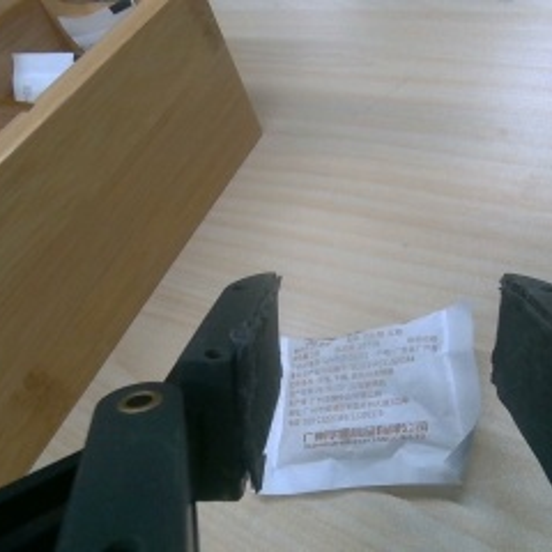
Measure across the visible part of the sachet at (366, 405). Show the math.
Physical span ~ 4.3 cm
Edges: (361, 331), (372, 487)
Span in the image = sqrt((372 - 361)**2 + (487 - 331)**2) = 156 px
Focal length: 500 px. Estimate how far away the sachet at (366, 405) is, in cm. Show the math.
Depth = focal length * physical span / span in the image = 500 * 4.3 / 156 = 13.8 cm
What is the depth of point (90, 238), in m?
0.166
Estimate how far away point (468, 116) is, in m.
0.218
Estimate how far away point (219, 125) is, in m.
0.211
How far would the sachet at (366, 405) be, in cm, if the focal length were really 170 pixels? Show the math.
Depth = focal length * physical span / span in the image = 170 * 4.3 / 156 = 4.7 cm
